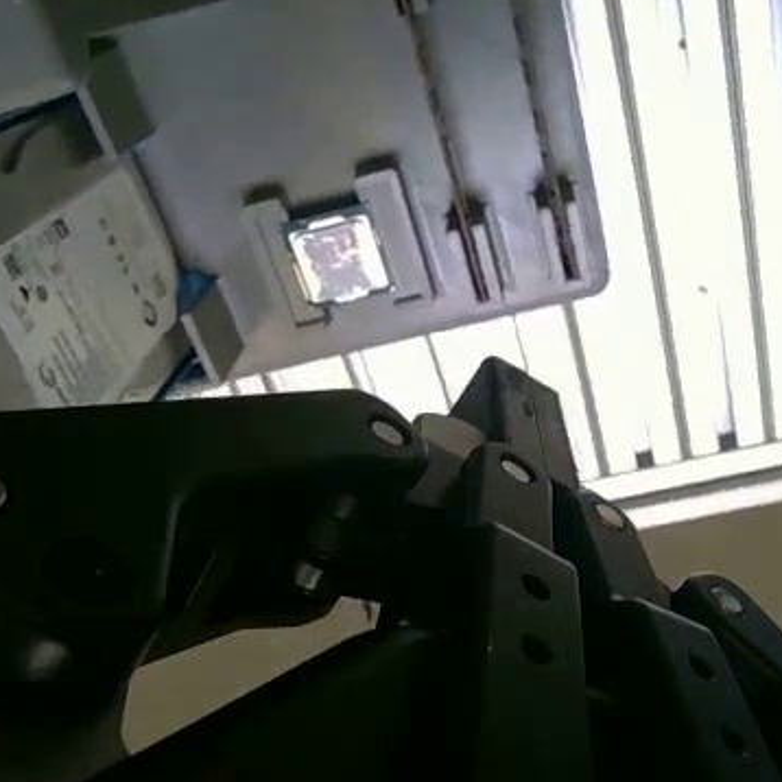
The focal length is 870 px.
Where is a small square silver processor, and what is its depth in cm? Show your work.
Position in the image: (337, 252)
Opposite edges: (326, 214), (350, 300)
Size in the image = √((350 - 326)² + (300 - 214)²) = 89 px
True size ≈ 3.5 cm
Depth = focal length · true size / size in the image = 870 · 3.5 / 89 = 34.2 cm
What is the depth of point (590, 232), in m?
0.34
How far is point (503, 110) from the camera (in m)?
0.32
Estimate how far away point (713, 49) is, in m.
0.32
